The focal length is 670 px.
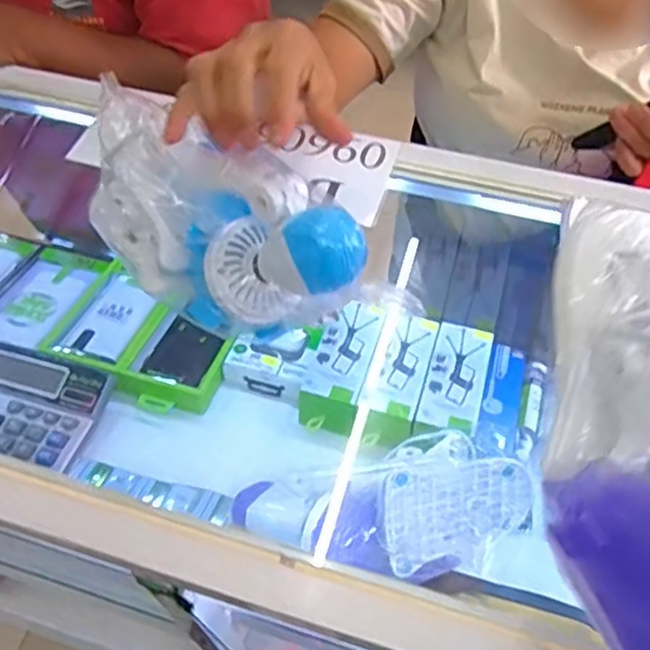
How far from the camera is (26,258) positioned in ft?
2.864

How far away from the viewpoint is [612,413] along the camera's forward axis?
298 mm

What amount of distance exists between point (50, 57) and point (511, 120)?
48.6cm

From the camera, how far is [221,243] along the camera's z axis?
0.441 m

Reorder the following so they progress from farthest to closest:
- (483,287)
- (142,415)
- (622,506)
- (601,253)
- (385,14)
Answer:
1. (483,287)
2. (142,415)
3. (385,14)
4. (601,253)
5. (622,506)

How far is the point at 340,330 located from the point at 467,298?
0.530 feet

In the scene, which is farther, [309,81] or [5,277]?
[5,277]

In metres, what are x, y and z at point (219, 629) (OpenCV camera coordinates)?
(-0.093, 0.270, 0.595)

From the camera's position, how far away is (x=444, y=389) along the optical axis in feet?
2.327

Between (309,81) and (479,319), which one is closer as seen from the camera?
(309,81)

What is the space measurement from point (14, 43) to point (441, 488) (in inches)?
23.85

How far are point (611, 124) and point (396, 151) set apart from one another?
190 millimetres

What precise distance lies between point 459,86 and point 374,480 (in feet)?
1.370

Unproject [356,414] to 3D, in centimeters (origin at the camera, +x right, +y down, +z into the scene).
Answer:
(3.3, 9.3, 69.6)

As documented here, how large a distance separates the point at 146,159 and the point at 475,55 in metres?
0.386

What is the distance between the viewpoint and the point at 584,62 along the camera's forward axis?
2.185 feet

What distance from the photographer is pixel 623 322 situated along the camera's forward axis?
297mm

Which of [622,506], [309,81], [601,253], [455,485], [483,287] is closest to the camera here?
[622,506]

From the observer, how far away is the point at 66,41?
0.706m

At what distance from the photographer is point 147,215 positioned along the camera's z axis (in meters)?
0.464

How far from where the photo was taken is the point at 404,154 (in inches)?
23.43

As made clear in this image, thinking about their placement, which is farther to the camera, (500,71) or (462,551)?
(500,71)

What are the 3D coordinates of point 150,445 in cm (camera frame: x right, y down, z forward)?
(-18.7, 12.9, 71.9)
